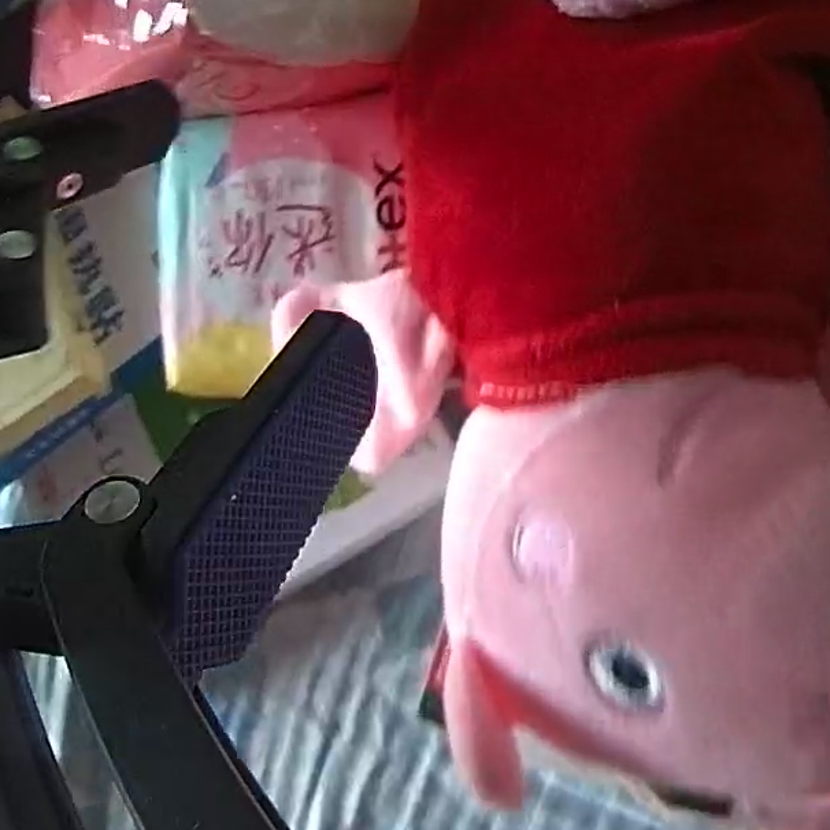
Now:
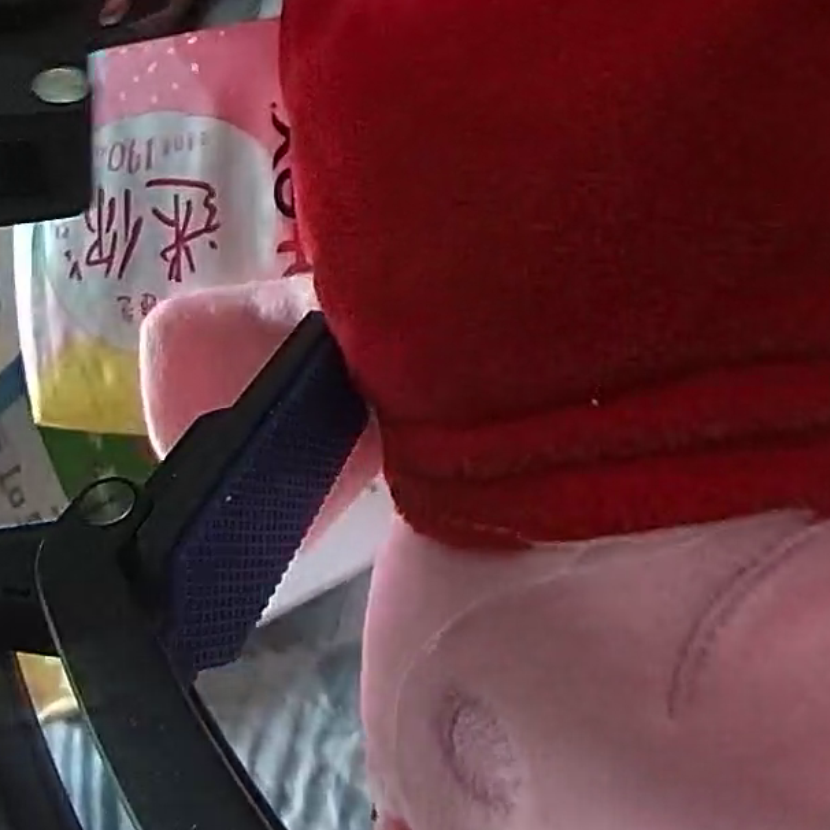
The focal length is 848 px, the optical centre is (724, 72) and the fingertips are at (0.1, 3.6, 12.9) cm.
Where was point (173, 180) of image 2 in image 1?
[298, 205]
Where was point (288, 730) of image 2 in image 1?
[344, 661]
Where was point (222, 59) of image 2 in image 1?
[334, 123]
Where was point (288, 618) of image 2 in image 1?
[348, 564]
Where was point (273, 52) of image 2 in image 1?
[383, 118]
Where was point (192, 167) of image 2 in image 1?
[313, 197]
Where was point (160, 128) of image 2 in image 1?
[287, 169]
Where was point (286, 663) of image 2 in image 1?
[347, 601]
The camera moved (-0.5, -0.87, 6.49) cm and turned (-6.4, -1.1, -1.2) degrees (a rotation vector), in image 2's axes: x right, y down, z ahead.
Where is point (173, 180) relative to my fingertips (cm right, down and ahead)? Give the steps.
Same point in image 1: (298, 205)
Lens distortion: too large to triangulate
Depth by eye ~ 11.7 cm
Right of the camera ~ -9.1 cm
Down from the camera ~ 1.8 cm
From the fingertips = (right, down, depth) - fingertips = (-9.1, 1.8, 11.7) - (0.1, 3.6, 12.9) = (-9.2, -1.8, -1.2) cm
If I closed now, would that point be between the fingertips? no
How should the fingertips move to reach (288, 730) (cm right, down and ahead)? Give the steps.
Same point in image 1: (344, 661)
Lens distortion: too large to triangulate
Depth by eye ~ 13.1 cm
Right of the camera ~ -10.1 cm
Down from the camera ~ 15.2 cm
From the fingertips = (right, down, depth) - fingertips = (-10.1, 15.2, 13.1) - (0.1, 3.6, 12.9) = (-10.2, 11.6, 0.2) cm
If I closed now, would that point be between the fingertips? no
